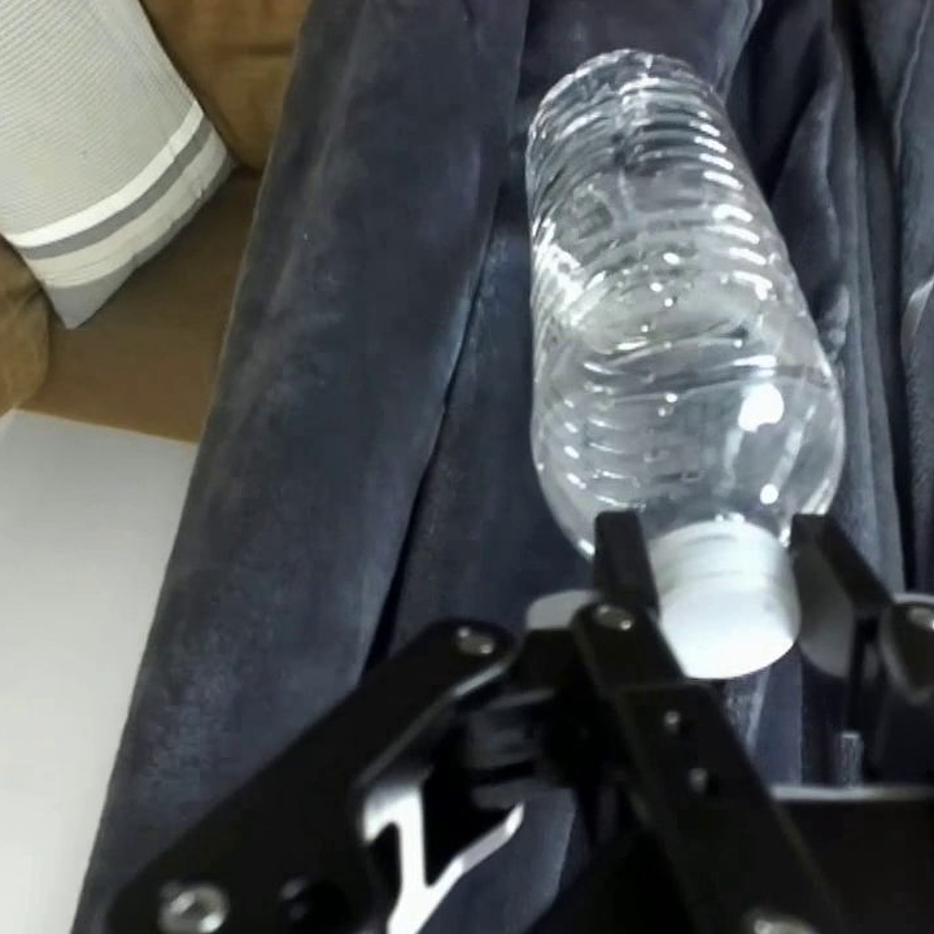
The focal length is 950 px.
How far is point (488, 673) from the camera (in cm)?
11.5
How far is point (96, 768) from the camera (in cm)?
142.7
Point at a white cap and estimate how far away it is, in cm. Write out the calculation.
Position in the image: (724, 581)
Endpoints: (714, 521), (739, 676)
Apparent span = sqrt((739 - 714)**2 + (676 - 521)**2) = 157 px
Real span ~ 2.6 cm
Depth = focal length * real span / apparent span = 950 * 2.6 / 157 = 15.7 cm
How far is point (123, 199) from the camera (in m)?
1.147
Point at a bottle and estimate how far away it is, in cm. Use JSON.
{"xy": [684, 387], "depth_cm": 17.5}
